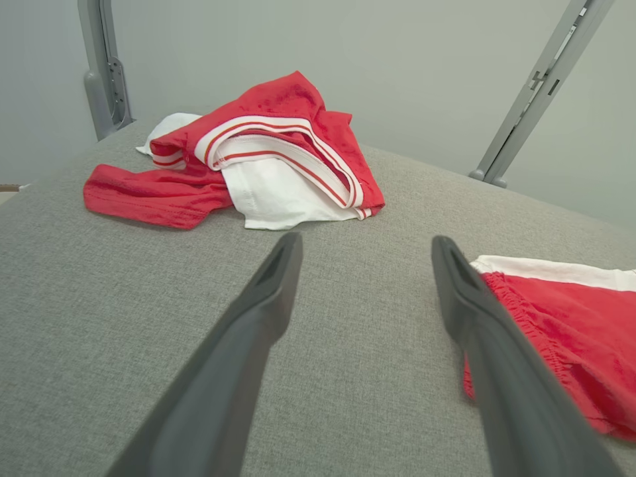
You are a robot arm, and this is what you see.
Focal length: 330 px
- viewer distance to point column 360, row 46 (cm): 69
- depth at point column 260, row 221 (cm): 30
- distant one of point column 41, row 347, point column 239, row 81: point column 239, row 81
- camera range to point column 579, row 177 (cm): 75
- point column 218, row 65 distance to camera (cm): 79
